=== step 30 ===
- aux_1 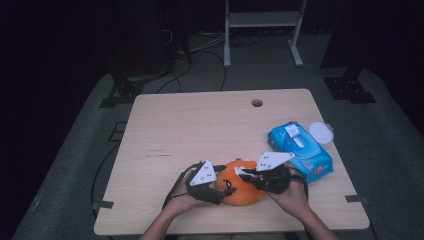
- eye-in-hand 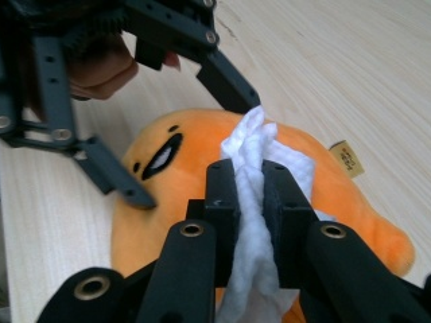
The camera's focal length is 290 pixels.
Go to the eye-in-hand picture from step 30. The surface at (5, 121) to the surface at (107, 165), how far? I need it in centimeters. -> Approx. 4.1 cm.
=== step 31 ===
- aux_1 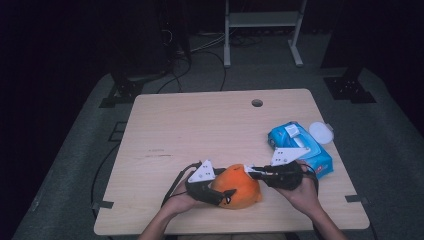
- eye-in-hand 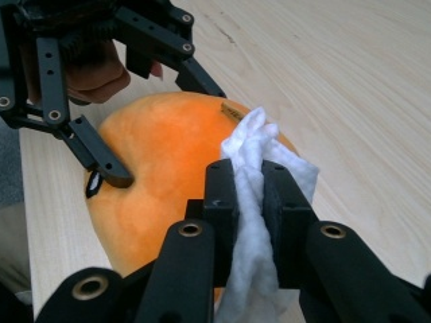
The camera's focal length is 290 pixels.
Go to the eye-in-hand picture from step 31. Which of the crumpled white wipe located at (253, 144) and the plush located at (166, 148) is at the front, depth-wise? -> The crumpled white wipe.
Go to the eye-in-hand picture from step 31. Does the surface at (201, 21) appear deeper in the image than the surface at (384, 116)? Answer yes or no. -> Yes.
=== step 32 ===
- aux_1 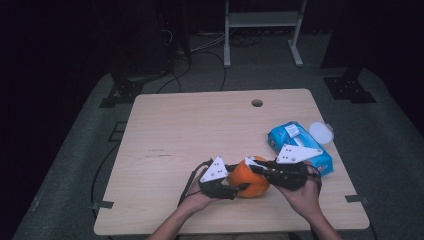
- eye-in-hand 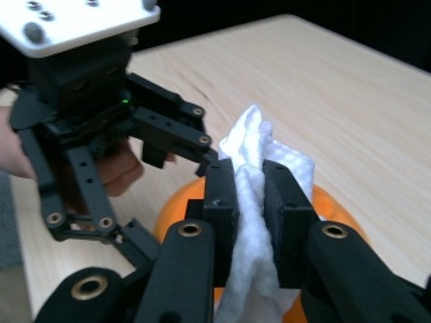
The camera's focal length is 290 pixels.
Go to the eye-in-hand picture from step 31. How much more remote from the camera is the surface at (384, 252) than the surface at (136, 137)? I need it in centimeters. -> Approx. 5.8 cm.
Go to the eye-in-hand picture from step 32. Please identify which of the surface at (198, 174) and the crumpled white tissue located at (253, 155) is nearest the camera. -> The crumpled white tissue located at (253, 155).
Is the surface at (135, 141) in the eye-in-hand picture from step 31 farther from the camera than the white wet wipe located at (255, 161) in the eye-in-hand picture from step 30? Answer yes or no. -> Yes.
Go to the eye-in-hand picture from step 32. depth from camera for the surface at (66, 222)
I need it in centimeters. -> Approx. 13.1 cm.
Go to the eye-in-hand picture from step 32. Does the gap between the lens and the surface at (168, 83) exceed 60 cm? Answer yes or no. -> No.
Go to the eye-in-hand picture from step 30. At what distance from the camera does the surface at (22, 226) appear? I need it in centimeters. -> Approx. 19.8 cm.
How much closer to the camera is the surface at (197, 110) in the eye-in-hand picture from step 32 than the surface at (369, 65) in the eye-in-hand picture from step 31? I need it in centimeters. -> 15.6 cm.
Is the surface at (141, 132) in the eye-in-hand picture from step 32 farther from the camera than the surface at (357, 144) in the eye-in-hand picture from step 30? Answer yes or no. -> No.
